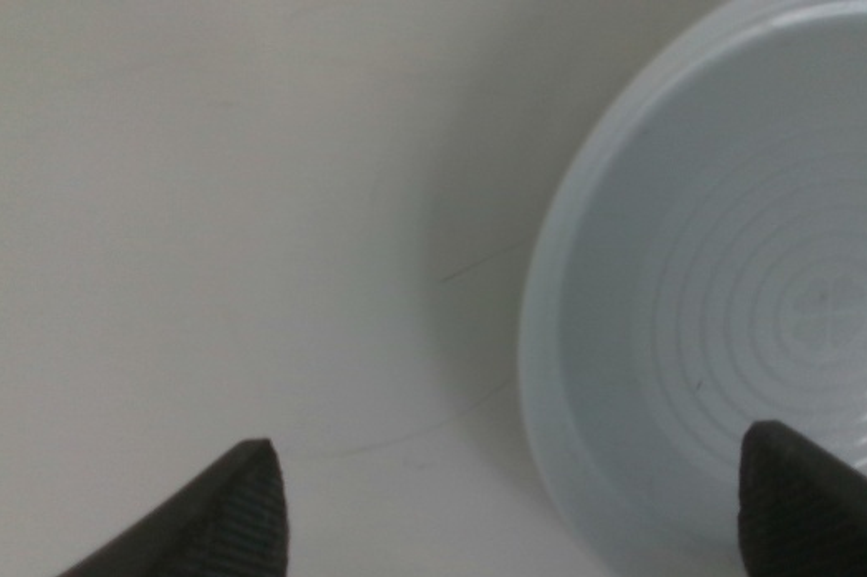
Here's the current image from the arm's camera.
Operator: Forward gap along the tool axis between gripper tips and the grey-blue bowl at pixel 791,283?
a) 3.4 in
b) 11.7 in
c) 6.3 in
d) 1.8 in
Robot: a)
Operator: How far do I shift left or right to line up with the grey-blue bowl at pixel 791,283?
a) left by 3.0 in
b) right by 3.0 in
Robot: b)
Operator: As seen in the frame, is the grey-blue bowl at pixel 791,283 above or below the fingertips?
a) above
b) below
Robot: a)
